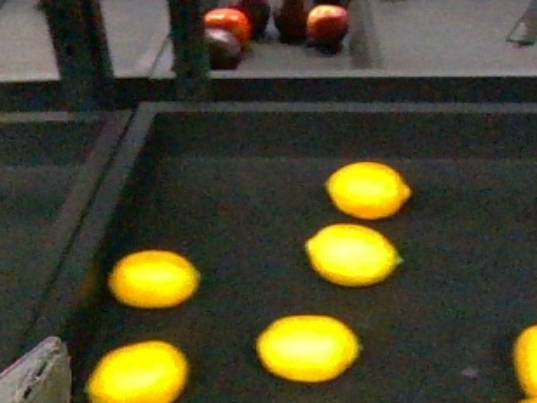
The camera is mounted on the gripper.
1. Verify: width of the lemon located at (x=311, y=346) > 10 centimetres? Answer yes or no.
no
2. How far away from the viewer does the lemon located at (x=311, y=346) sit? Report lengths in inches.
24 inches
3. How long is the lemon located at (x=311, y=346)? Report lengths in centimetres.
9 centimetres
